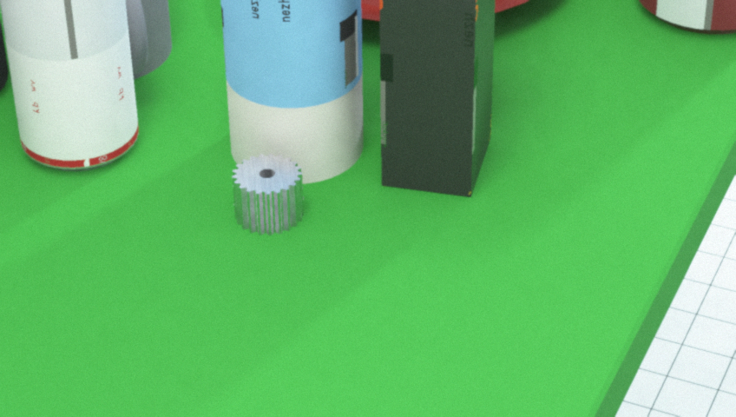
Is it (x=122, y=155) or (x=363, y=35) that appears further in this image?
(x=363, y=35)

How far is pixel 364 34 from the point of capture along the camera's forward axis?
92.6 cm

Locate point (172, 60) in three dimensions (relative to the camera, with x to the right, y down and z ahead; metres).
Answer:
(-0.095, -0.072, 0.909)

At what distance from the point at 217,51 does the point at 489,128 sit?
0.503ft

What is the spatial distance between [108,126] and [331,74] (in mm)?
104

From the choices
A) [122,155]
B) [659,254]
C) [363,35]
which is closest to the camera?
[659,254]

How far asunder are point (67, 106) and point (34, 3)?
5.1 centimetres

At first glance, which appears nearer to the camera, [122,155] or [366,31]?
[122,155]

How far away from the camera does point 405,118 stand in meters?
0.798

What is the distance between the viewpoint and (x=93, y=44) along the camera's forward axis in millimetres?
796

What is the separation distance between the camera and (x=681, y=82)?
0.887 meters

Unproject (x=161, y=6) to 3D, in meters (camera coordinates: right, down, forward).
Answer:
(-0.098, -0.096, 0.892)

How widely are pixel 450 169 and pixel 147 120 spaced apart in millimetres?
151

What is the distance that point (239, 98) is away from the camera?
811 millimetres

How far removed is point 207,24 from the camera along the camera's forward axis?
0.936 meters

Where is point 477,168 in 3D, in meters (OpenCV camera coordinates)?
(0.048, -0.017, 0.823)

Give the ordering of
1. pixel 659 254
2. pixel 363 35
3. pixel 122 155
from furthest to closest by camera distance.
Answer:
pixel 363 35 → pixel 122 155 → pixel 659 254

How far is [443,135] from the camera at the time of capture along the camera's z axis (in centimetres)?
79.9

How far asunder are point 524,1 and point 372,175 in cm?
14.0

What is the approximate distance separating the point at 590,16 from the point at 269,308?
10.74 inches

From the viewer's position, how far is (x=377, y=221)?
2.631ft

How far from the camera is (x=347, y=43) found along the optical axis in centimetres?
79.6
